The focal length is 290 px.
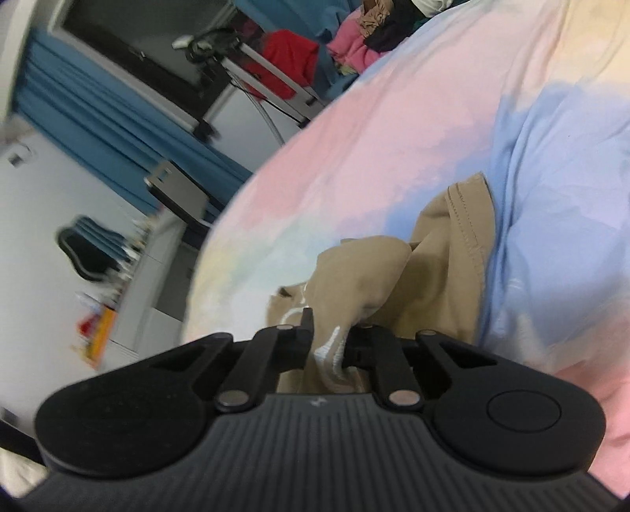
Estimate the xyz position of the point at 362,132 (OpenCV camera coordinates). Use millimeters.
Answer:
(56, -148, 359)

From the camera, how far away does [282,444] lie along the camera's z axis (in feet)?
0.154

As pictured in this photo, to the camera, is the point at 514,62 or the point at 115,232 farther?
the point at 115,232

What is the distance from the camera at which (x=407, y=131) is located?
30.7cm

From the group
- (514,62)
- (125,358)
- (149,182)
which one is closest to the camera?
(514,62)

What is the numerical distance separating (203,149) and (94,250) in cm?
90.7

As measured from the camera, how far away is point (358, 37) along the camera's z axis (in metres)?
1.000

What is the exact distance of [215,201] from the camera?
5.156 ft

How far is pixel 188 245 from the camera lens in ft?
6.360

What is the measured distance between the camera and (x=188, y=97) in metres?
1.540

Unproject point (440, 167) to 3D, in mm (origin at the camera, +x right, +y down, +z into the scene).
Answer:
(116, -75, 257)

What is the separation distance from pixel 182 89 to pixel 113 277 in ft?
3.991

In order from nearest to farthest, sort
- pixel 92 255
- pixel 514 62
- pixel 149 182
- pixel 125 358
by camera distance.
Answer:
1. pixel 514 62
2. pixel 125 358
3. pixel 149 182
4. pixel 92 255

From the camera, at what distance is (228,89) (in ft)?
4.683

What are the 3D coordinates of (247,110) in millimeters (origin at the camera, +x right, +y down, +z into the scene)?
(-411, -767, 1508)

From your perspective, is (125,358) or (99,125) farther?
(99,125)

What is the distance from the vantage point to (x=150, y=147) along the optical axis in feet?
4.969

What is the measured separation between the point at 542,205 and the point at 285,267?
0.298 m

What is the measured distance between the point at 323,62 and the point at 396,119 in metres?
1.054

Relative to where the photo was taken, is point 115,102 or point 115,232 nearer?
point 115,102

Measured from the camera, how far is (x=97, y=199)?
1.554 meters

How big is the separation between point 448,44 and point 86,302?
5.153 ft

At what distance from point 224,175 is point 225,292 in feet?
4.433
